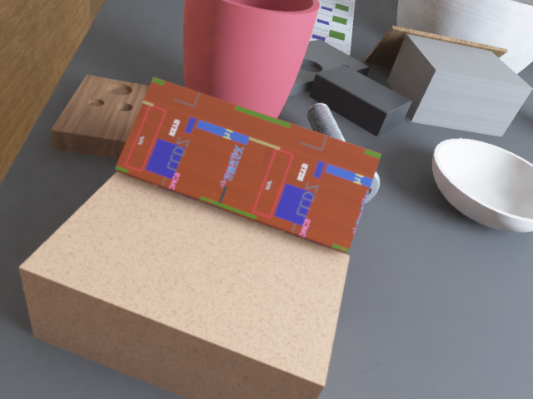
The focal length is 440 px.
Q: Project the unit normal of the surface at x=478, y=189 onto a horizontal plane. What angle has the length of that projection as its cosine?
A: 90 deg
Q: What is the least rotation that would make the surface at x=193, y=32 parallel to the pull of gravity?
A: 3 deg
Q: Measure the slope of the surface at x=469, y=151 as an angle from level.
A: 66 deg
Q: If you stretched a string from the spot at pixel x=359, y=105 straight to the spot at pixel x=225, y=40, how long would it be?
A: 6 inches
